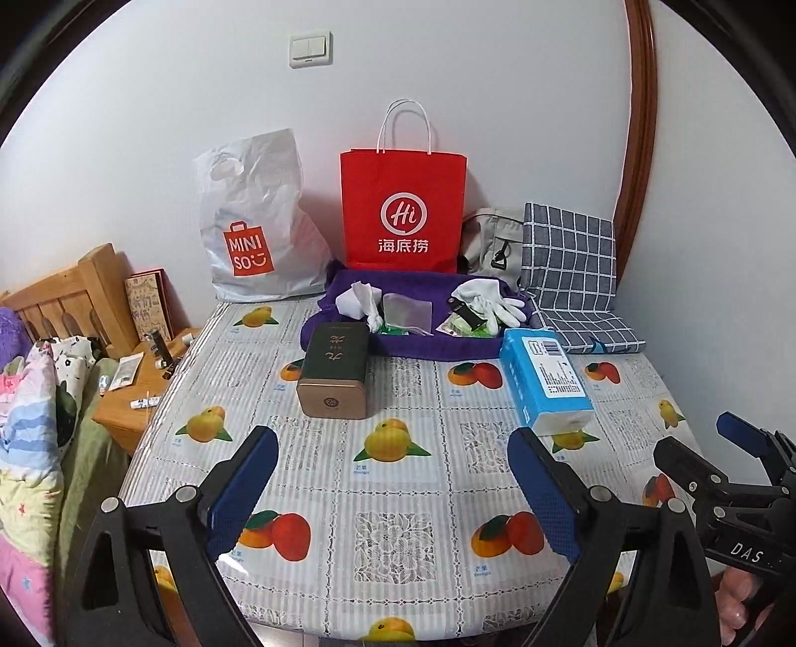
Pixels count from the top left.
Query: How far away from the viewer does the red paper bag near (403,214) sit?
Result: About 531 millimetres from the camera.
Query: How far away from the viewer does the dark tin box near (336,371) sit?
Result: About 354 millimetres from the camera.
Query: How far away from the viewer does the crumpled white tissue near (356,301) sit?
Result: About 505 millimetres from the camera.
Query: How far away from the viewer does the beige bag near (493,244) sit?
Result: About 587 millimetres from the camera.
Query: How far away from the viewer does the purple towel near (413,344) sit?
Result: About 451 millimetres from the camera.
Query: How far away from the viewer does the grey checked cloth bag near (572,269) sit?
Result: About 543 millimetres from the camera.
